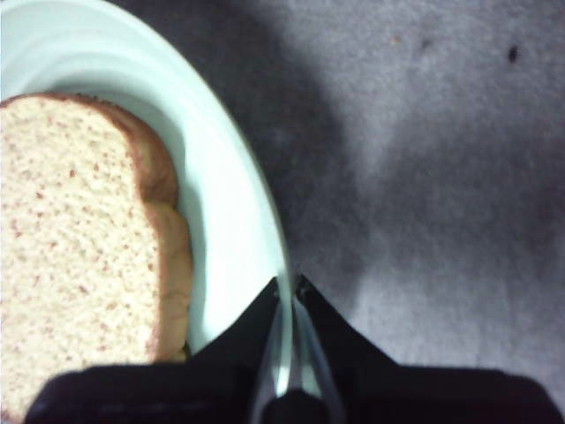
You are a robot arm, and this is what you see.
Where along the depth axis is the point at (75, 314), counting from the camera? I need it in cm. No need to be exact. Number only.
16
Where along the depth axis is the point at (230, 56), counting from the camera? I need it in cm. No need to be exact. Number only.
15
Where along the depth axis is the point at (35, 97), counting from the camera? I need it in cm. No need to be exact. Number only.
16
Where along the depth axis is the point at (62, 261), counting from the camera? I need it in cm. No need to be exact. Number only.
16
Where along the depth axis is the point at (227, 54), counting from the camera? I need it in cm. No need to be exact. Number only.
15
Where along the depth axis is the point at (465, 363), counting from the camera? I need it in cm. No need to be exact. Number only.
13
